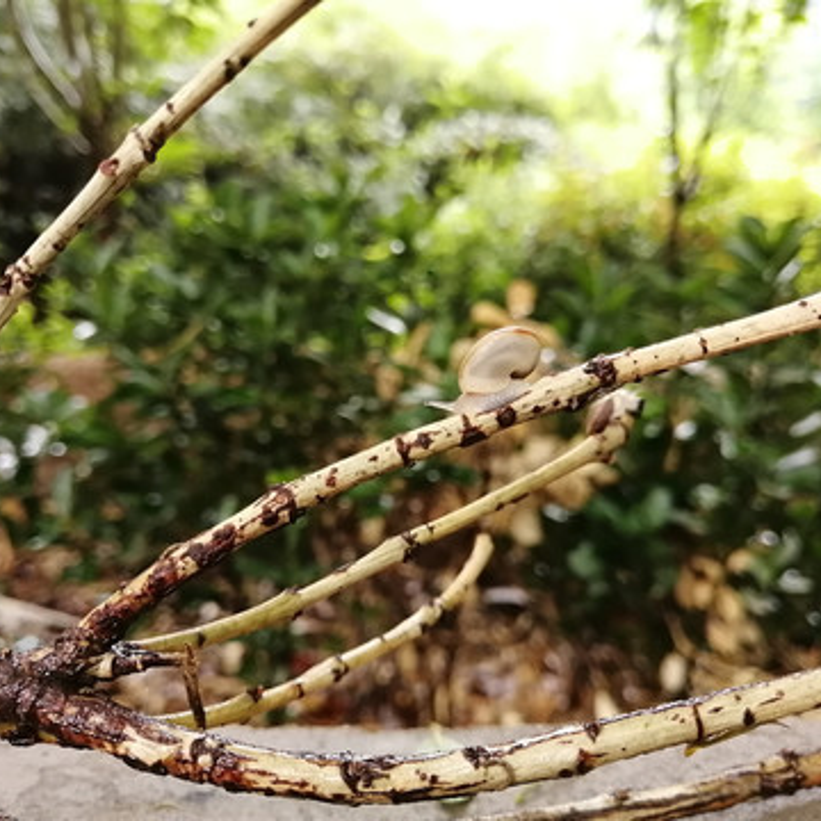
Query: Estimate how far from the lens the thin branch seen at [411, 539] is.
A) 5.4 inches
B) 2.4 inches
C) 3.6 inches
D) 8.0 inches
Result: D) 8.0 inches
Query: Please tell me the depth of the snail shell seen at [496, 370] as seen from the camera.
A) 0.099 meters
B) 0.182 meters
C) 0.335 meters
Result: B) 0.182 meters
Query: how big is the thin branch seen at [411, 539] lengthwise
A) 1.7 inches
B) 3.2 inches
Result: B) 3.2 inches
